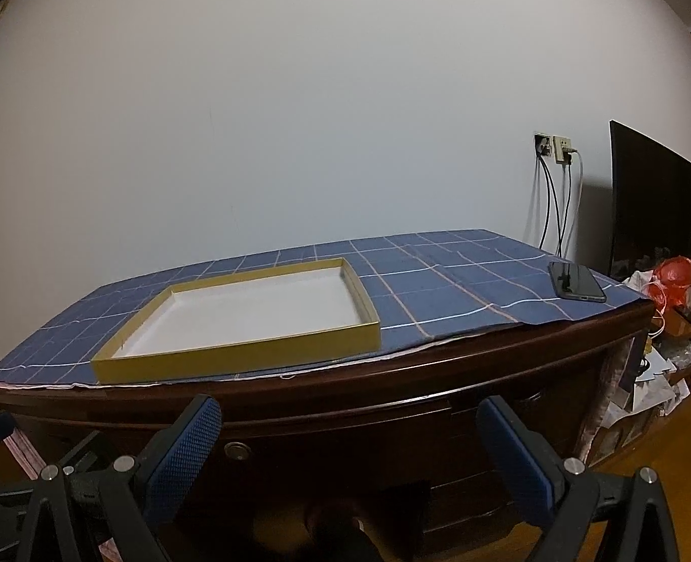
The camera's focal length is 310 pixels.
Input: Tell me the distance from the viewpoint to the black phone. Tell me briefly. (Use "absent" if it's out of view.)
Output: The black phone is at a depth of 0.367 m.
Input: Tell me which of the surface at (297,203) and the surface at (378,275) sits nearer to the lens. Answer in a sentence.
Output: Between the surface at (297,203) and the surface at (378,275), the one more in the foreground is the surface at (378,275).
